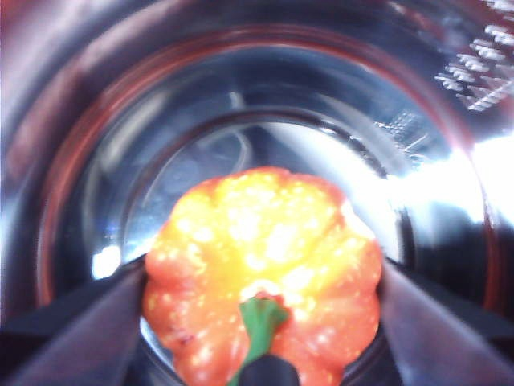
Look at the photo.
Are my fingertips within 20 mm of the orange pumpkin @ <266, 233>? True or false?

False.

